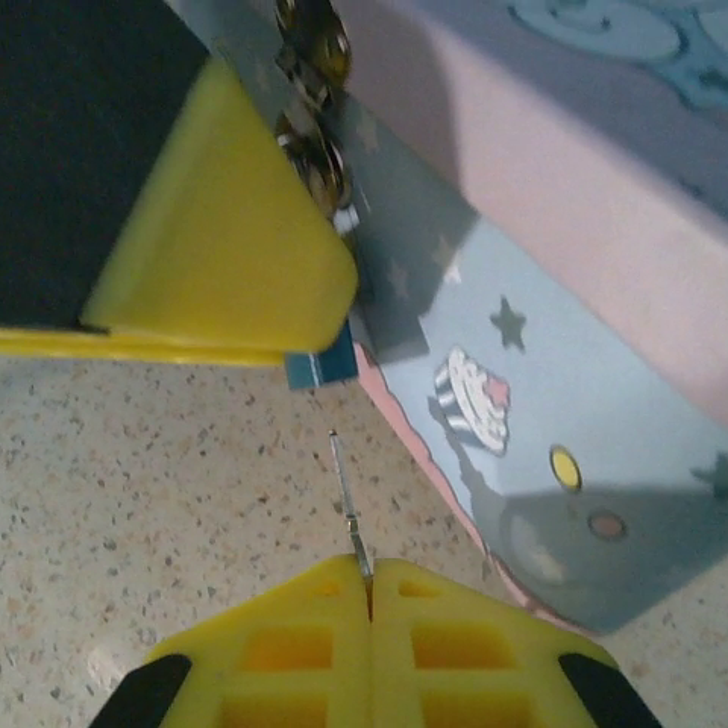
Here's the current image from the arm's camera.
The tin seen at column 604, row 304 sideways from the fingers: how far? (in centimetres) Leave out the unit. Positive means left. -2.2
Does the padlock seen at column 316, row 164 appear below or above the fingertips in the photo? above
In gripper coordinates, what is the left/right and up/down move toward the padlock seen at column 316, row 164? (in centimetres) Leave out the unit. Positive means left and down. [0.9, -5.9]
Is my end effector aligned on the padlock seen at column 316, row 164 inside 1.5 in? no
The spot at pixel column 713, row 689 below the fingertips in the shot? yes
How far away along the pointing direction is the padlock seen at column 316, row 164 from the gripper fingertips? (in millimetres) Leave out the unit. 35
